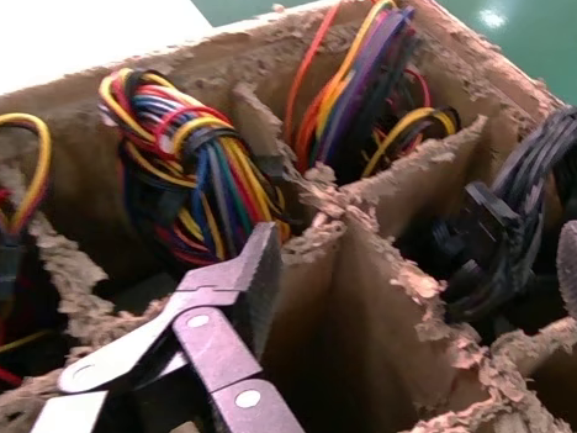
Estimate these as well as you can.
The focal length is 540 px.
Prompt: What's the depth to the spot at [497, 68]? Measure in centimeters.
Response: Roughly 24.7 centimeters from the viewpoint.

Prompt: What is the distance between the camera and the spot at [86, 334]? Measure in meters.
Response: The spot at [86, 334] sits about 0.187 meters away.

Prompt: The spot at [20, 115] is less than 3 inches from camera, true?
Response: no

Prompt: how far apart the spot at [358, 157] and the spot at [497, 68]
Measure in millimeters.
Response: Around 82 millimeters.

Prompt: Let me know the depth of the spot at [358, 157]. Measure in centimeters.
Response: Roughly 24.1 centimeters.

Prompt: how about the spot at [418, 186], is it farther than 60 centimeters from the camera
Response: no

